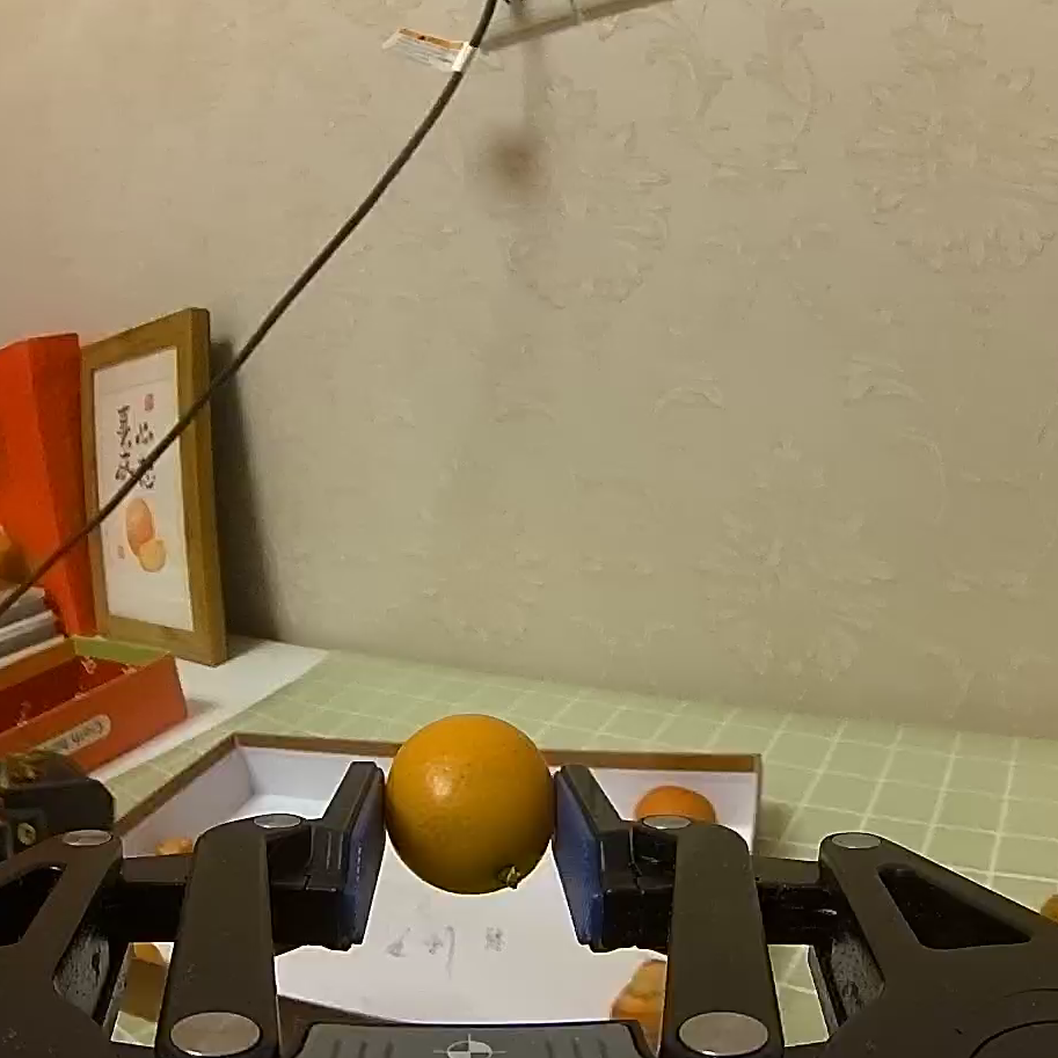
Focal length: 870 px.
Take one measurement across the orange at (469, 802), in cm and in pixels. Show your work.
True size ≈ 2.9 cm
Opposite edges: (469, 715), (469, 894)
Size in the image = 894 - 715 = 179 px
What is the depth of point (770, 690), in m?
0.578
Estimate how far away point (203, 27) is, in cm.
72.1
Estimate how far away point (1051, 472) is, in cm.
42.5
